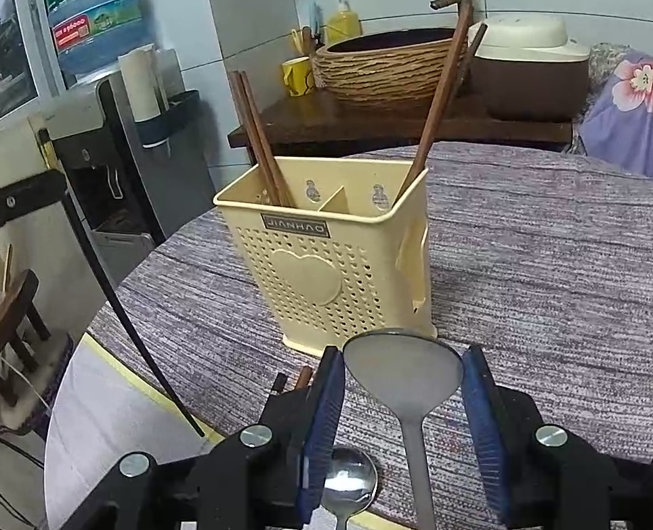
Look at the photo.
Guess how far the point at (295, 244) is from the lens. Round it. Roughly 27 centimeters.
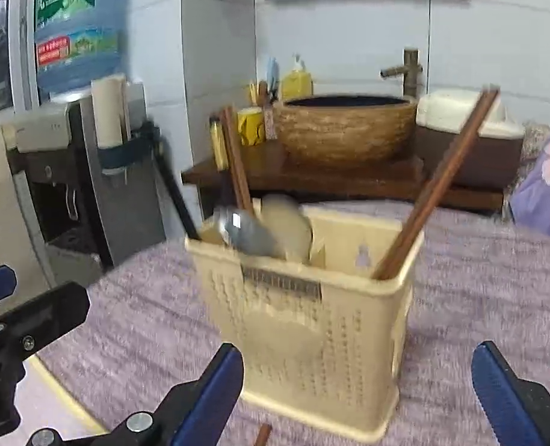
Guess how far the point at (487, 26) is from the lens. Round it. Roughly 88 centimeters.
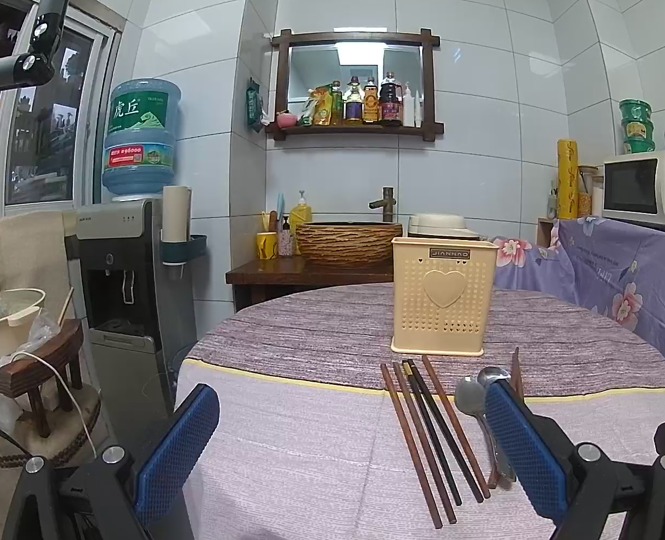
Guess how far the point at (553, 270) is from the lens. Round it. Roughly 94 centimeters.
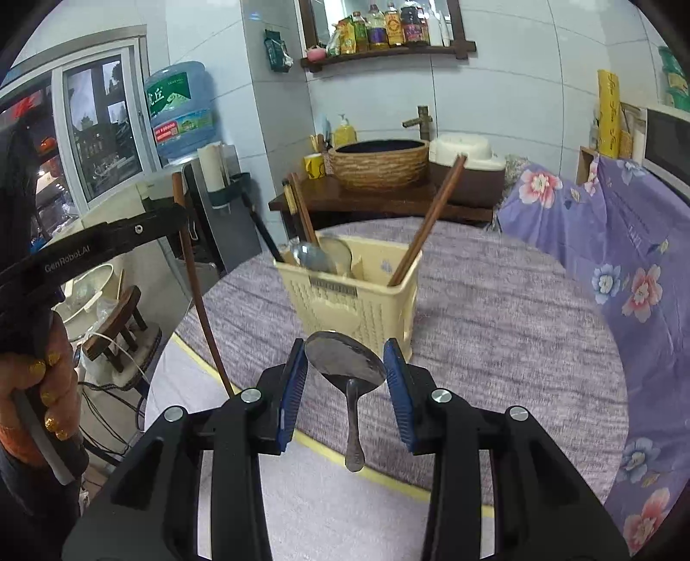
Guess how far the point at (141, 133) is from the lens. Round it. Roughly 78 centimeters.
